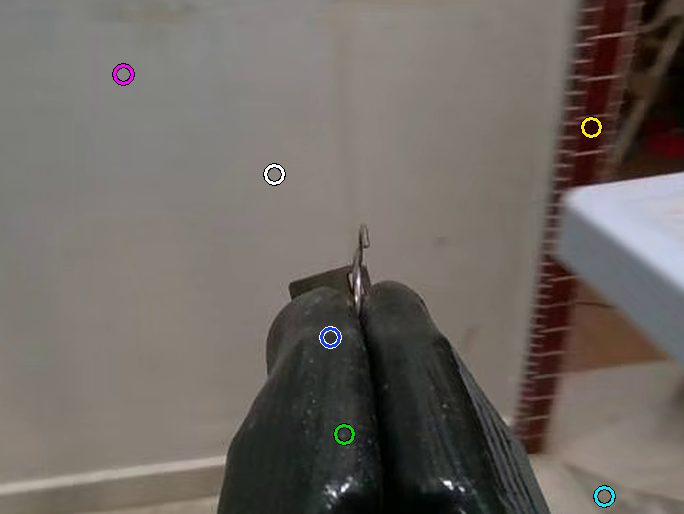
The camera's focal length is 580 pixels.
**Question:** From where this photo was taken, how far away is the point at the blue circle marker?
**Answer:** roughly 2.9 inches

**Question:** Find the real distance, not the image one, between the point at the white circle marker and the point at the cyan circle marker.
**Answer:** roughly 31.0 inches

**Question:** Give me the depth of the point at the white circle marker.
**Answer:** roughly 31.6 inches

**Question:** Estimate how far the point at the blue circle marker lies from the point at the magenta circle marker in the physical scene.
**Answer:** roughly 30.3 inches

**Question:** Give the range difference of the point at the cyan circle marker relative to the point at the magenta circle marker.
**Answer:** roughly 10.8 inches

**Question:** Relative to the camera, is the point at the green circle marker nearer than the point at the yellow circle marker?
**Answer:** yep

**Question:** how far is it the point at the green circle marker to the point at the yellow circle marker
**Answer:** roughly 34.0 inches

